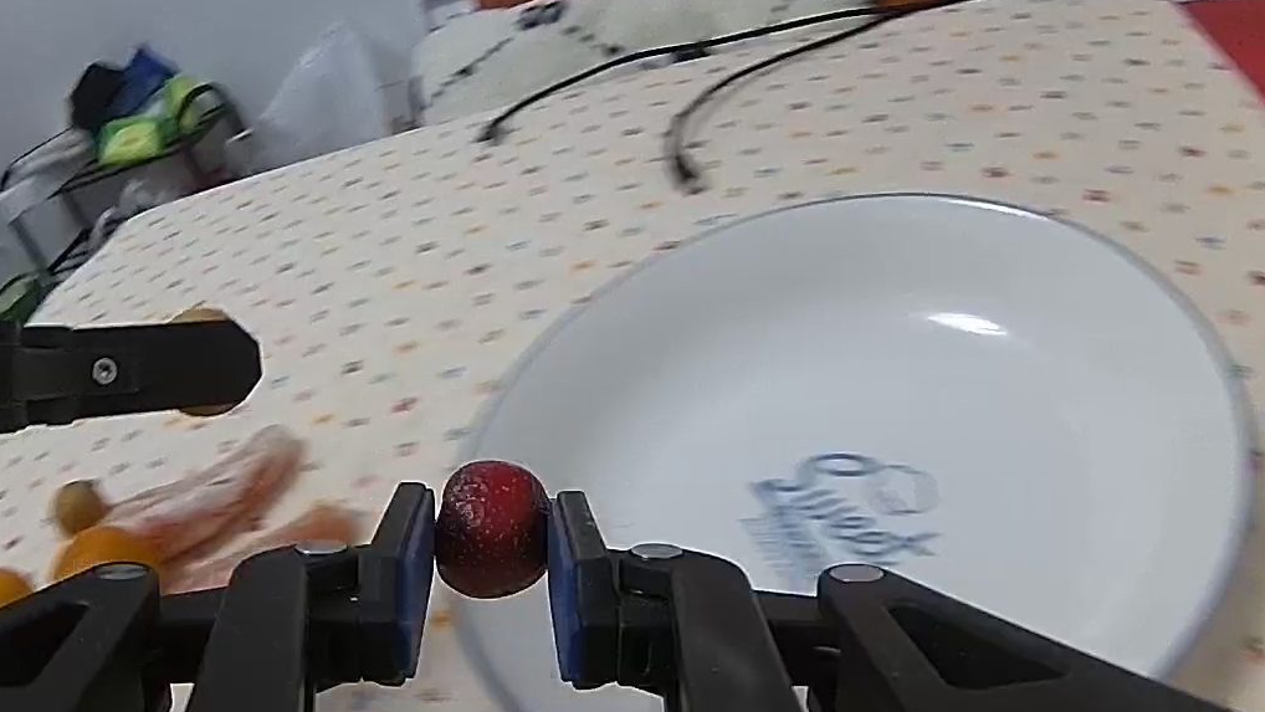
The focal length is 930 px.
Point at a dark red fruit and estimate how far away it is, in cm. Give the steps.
Position in the image: (495, 506)
Endpoints: (491, 461), (491, 597)
Span in the image = 597 − 461 = 136 px
True span ≈ 2.0 cm
Distance = focal length × true span / span in the image = 930 × 2.0 / 136 = 13.7 cm
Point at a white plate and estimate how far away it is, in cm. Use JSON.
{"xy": [978, 399], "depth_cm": 23.5}
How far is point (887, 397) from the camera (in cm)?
25.3
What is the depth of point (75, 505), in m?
0.338
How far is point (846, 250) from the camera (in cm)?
27.8
